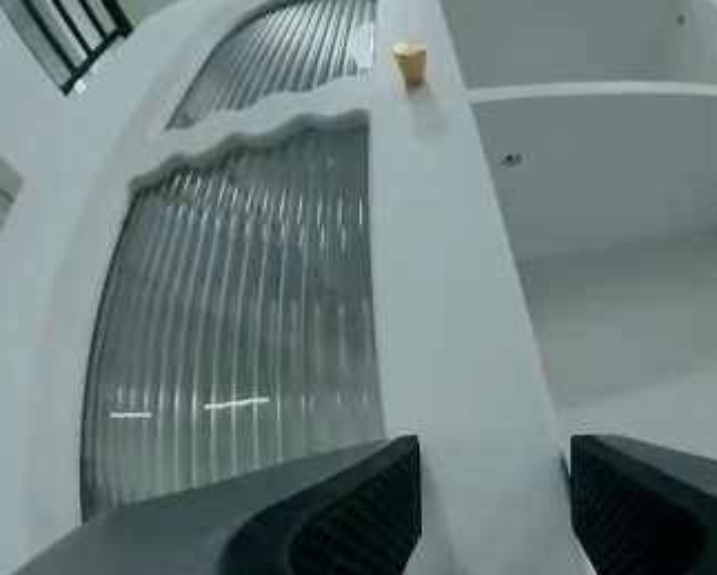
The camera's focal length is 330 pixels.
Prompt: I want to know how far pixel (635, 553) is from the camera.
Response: 4.4 centimetres.

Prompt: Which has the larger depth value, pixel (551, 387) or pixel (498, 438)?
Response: Pixel (551, 387).

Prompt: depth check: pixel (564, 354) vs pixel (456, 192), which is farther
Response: Pixel (564, 354).

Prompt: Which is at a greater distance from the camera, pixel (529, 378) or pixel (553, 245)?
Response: Pixel (553, 245).

